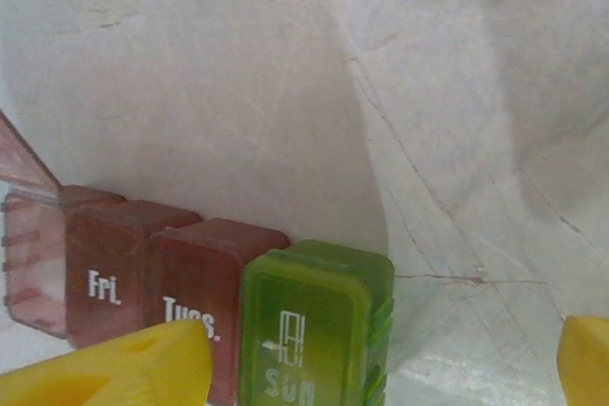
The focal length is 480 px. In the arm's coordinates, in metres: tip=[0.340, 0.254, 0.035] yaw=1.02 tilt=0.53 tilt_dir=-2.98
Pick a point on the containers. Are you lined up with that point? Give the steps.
Containers: at (195, 294)
Where the gripper would land: (388, 336)
Gap right in the image ≈ -0.045 m
Gap up in the image ≈ 0.005 m
Image right, in the arm's axes = (cos(yaw), sin(yaw)) = (cos(1.02), sin(1.02)) = (0.523, 0.852)
Image up, in the arm's axes = (-sin(yaw), cos(yaw)) = (-0.852, 0.523)
Move = gap right × image right + gap up × image up = -0.045 × (0.523, 0.852) + 0.005 × (-0.852, 0.523) = (-0.028, -0.036) m
New position = tip + move = (0.340, 0.254) + (-0.028, -0.036) = (0.312, 0.218) m
Length of the move = √((-0.028)² + (-0.036)²) = 0.046 m
Lined up (within 0.02 m)? 0.046 ≥ 0.02, so no
